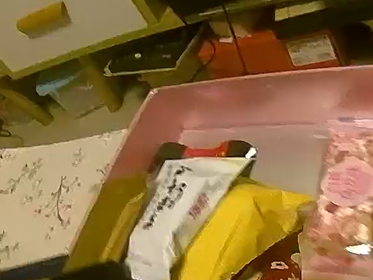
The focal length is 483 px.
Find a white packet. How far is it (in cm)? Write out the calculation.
Pixel: (178, 215)
Endpoints: (131, 277), (212, 157)
Size in the image = sqrt((212 - 131)^2 + (277 - 157)^2) = 145 px
Real size: about 7.3 cm
Distance = focal length * real size / size in the image = 483 * 7.3 / 145 = 24.3 cm
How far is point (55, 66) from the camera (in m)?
0.897
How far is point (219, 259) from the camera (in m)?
0.216
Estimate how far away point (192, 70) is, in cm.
79.4
